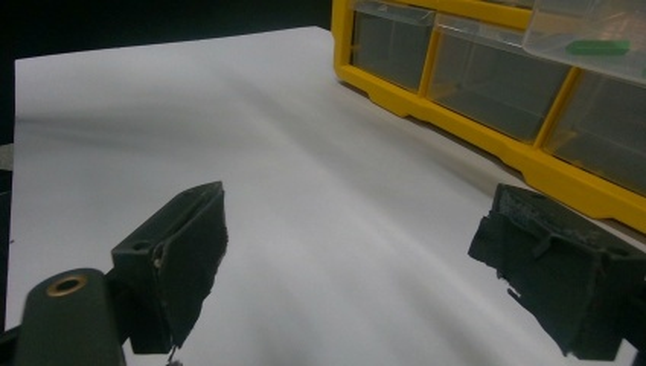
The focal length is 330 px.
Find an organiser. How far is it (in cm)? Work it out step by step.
Position in the image: (497, 84)
Endpoints: (437, 49), (551, 100)
Size in pixels = √((551 - 437)² + (100 - 49)²) = 125 px
True size ≈ 10.8 cm
Distance = focal length × true size / size in pixels = 330 × 10.8 / 125 = 28.5 cm
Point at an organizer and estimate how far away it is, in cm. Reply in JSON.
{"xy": [575, 154], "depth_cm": 24.7}
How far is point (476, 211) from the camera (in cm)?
24.2
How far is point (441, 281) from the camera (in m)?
0.192
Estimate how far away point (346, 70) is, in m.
0.408
